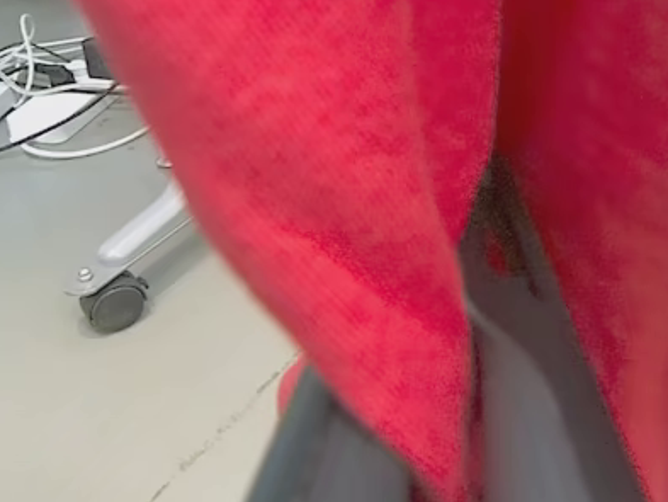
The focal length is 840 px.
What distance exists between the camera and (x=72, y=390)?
2.852 ft

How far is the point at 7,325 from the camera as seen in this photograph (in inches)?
37.72

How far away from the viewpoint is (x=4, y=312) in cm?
97.8

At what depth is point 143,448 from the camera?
0.80m

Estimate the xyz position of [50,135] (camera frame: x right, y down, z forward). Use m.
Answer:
(-0.420, -0.176, 1.303)

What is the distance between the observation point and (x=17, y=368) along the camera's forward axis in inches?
35.57

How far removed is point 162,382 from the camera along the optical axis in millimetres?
864

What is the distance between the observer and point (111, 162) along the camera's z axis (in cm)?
122.8

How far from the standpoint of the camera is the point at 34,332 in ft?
3.10

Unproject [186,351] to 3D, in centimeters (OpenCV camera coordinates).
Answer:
(-14.5, 9.8, 89.1)

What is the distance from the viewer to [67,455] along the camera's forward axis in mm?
803
